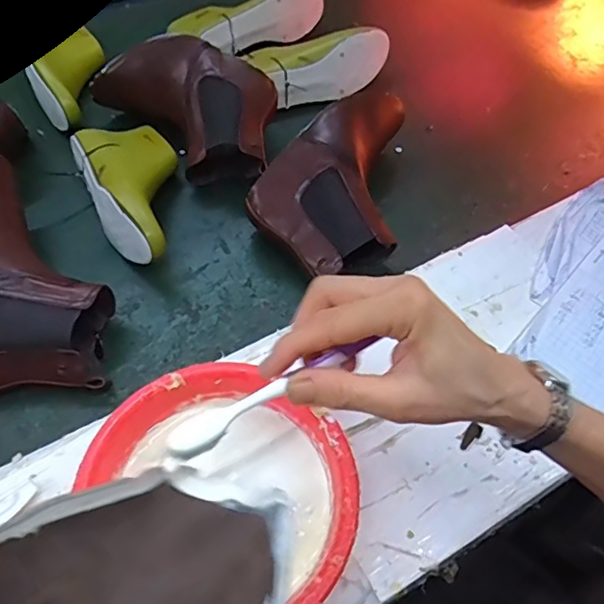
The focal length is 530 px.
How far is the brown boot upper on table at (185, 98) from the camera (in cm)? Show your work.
Edges: (122, 53), (262, 172)
Real size: about 23.3 cm
Size in pixels = sqrt((262 - 122)^2 + (172 - 53)^2) = 184 px
Distance = focal length * real size / size in pixels = 530 * 23.3 / 184 = 67.1 cm
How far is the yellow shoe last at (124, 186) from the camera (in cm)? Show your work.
Edges: (92, 128), (147, 264)
Real size: about 17.3 cm
Size in pixels = sqrt((147 - 92)^2 + (264 - 128)^2) = 147 px
Distance = focal length * real size / size in pixels = 530 * 17.3 / 147 = 62.4 cm
